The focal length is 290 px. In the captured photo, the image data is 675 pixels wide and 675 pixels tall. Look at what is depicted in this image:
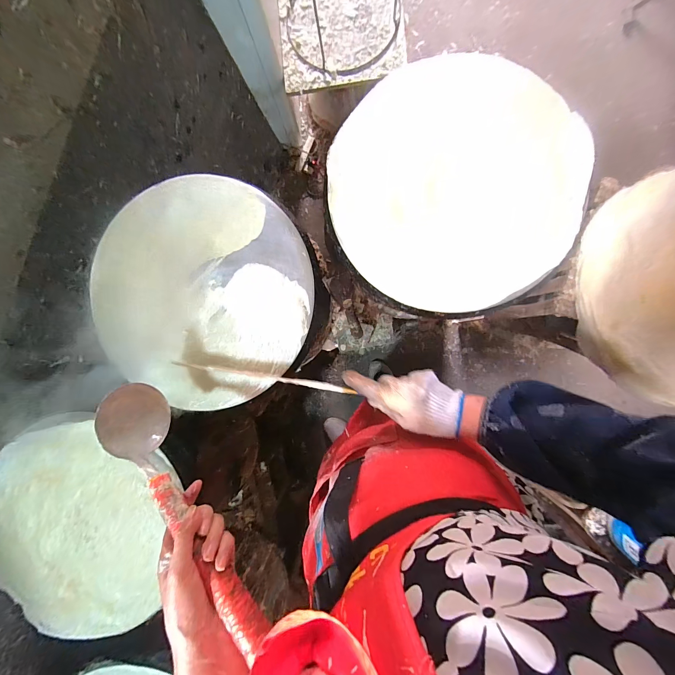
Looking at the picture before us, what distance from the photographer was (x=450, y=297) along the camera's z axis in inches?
18.25

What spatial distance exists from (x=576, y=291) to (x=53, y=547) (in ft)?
3.314

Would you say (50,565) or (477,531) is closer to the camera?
(477,531)

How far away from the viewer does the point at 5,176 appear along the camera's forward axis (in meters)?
0.534

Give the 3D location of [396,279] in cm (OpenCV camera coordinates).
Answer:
(9.4, -9.2, 46.8)

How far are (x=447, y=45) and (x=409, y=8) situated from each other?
0.236 metres

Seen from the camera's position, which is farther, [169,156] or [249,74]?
[249,74]

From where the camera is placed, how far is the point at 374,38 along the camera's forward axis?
965 millimetres

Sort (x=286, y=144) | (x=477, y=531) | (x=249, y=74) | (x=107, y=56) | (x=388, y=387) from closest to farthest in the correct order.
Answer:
(x=477, y=531), (x=388, y=387), (x=107, y=56), (x=249, y=74), (x=286, y=144)

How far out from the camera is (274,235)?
0.479m

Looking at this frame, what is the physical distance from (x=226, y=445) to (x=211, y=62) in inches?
41.66

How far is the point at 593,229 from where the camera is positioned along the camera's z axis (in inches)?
19.50

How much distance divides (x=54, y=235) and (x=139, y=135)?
31.9 cm

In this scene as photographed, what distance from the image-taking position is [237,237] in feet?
1.578

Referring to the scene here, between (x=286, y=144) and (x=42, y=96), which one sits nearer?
(x=42, y=96)

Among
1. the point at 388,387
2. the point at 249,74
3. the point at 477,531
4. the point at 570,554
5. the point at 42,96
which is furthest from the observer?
the point at 249,74

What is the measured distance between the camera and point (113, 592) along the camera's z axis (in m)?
0.516

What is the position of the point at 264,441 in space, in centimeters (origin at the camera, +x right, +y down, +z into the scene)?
(-32.6, 46.5, 131.9)

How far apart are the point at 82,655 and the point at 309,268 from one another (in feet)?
3.651

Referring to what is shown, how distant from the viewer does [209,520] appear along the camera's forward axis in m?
0.329

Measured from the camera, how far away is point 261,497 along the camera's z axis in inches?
40.02

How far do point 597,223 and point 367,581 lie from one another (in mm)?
617

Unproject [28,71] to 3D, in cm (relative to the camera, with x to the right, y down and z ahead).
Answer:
(-53.2, -45.8, 50.8)
